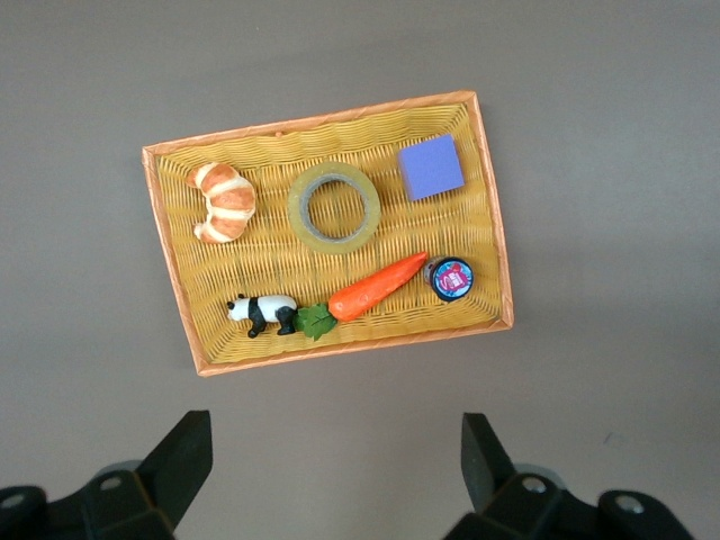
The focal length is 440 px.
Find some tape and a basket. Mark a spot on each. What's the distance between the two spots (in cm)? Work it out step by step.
Tape: pixel (331, 171), depth ≈ 51.6 cm
Basket: pixel (456, 222), depth ≈ 56.2 cm
Offset in the image plane ≈ 16.6 cm
Depth offset = 56.2 − 51.6 = 4.6 cm
Total distance = √(offset in the image plane² + depth offset²) = √(16.6² + 4.6²) = 17.2 cm
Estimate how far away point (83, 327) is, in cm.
59.7
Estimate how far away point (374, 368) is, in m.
0.599
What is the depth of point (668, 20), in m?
0.540
